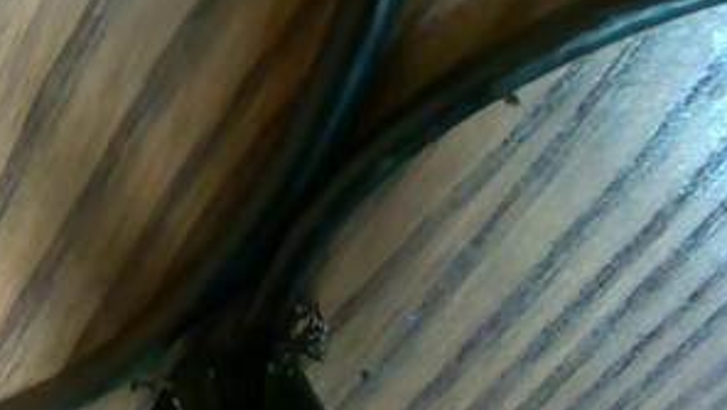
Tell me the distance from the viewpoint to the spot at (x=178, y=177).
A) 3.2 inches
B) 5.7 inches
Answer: A
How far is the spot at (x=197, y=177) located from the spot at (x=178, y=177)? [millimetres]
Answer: 2 millimetres.
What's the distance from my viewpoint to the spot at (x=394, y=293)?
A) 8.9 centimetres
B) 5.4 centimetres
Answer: A
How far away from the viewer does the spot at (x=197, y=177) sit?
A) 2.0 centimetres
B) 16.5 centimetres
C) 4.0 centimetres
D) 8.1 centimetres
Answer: D
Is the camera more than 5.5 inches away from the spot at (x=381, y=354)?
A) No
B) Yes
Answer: A
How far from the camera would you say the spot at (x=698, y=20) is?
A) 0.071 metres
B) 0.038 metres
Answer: A
